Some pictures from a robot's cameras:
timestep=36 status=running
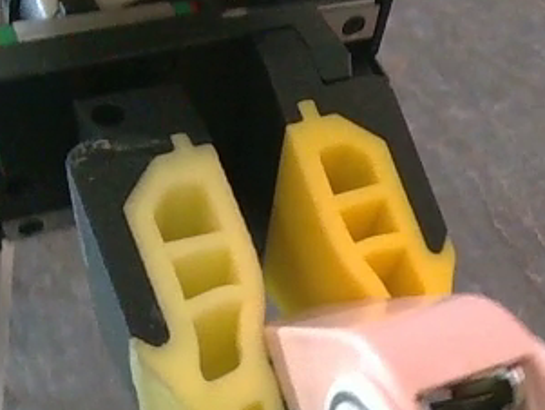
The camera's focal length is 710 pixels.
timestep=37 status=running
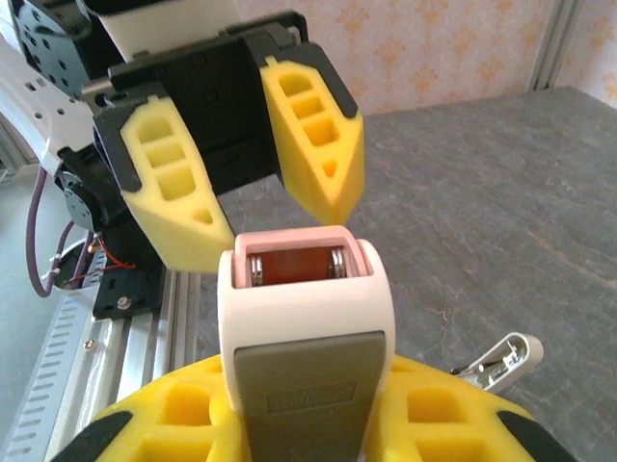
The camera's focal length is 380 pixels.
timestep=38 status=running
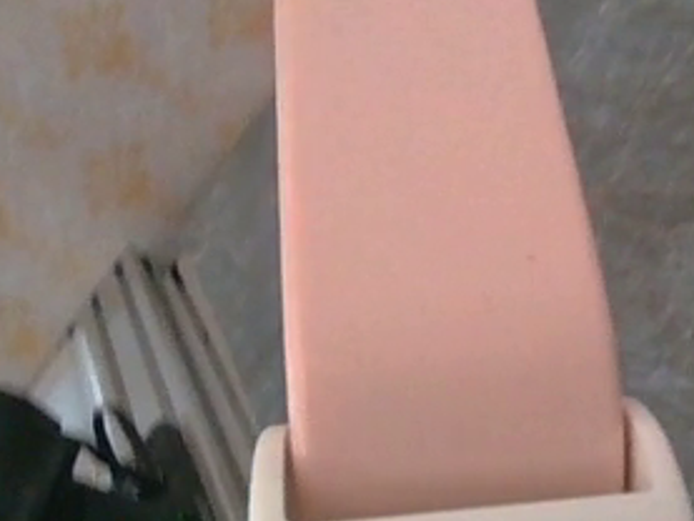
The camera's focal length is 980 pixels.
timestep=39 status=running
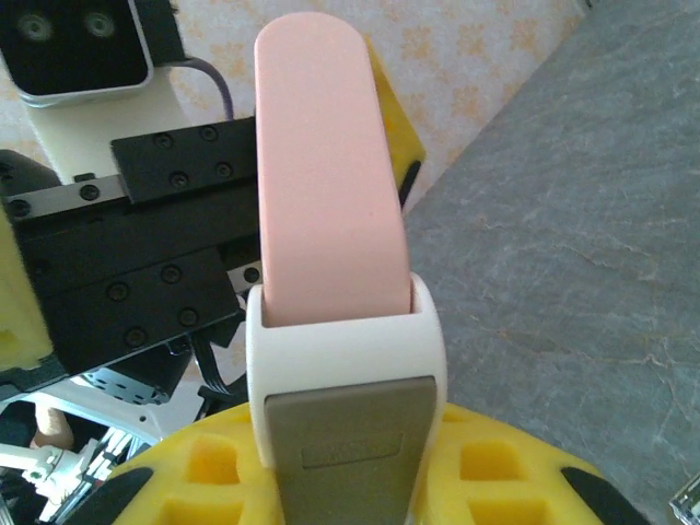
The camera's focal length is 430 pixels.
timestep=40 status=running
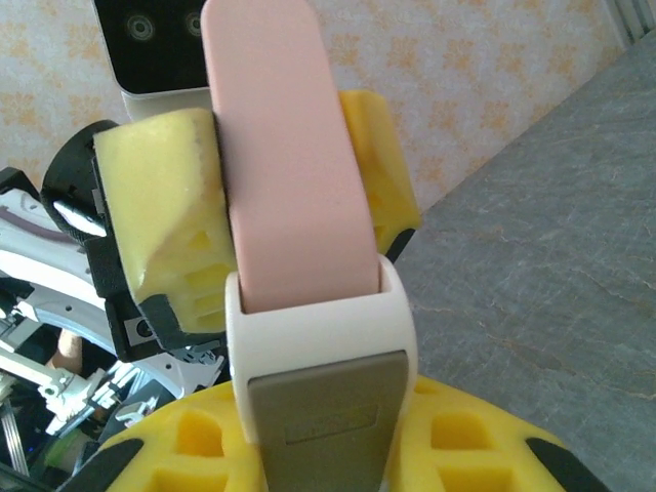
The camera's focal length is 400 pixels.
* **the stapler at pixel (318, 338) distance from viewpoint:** 6 cm.
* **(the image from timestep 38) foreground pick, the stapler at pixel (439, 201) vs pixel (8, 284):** The stapler at pixel (439, 201).
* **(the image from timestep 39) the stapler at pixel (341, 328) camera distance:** 6 cm.
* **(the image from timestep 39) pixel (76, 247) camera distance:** 13 cm.
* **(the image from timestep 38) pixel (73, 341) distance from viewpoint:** 73 cm.
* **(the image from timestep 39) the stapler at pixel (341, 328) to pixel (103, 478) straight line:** 132 cm.
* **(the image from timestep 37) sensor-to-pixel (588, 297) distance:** 37 cm.
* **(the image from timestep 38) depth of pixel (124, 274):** 71 cm.
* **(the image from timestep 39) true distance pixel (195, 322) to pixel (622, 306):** 31 cm.
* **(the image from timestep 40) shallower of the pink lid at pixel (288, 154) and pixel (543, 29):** The pink lid at pixel (288, 154).
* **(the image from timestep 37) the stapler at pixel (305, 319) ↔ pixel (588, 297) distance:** 42 cm.
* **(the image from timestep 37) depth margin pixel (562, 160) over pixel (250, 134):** 37 cm.
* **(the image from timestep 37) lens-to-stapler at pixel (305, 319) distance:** 6 cm.
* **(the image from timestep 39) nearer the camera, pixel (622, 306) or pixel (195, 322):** Pixel (195, 322).
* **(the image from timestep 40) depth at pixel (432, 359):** 44 cm.
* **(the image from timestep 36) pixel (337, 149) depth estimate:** 14 cm.
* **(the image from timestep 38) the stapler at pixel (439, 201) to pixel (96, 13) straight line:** 63 cm.
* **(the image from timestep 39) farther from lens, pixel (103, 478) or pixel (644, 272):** Pixel (103, 478).
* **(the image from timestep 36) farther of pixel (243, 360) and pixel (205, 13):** Pixel (205, 13).
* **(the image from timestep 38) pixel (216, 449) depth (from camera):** 50 cm.
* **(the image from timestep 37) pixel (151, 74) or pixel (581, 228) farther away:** Pixel (581, 228).
